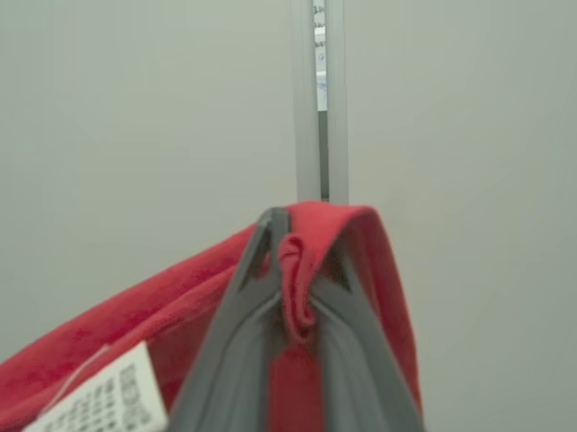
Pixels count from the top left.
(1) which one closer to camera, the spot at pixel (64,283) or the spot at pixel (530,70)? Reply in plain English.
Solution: The spot at pixel (530,70) is nearer the lens.
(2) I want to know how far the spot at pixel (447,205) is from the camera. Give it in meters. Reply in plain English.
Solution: Looks like 0.691 meters.
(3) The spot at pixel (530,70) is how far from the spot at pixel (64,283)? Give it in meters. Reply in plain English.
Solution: 0.902 meters or so.
